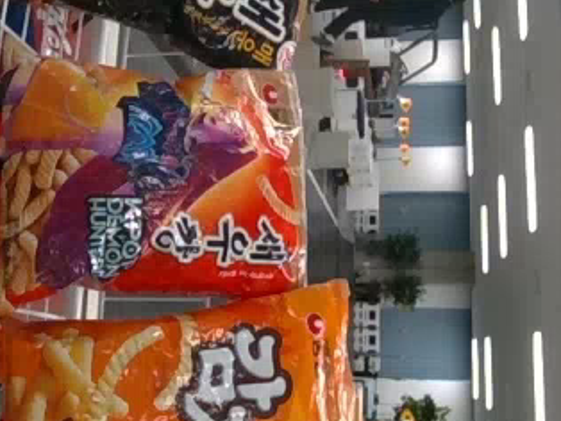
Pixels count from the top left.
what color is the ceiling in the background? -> The ceiling is gray, with white strip lights.
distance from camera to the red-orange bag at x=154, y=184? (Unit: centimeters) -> 41.4
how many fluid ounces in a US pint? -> 16 fluid ounces.
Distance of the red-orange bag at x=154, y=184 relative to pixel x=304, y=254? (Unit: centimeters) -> 11.1
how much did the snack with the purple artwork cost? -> Can't tell the price from the photo.
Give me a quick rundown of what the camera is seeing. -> The view is turned sideways and shows several snack bags with Korean lettering up close, on what looks like a wire rack. Behind them is a large indoor space with equipment, some plants and rows of ceiling lights.
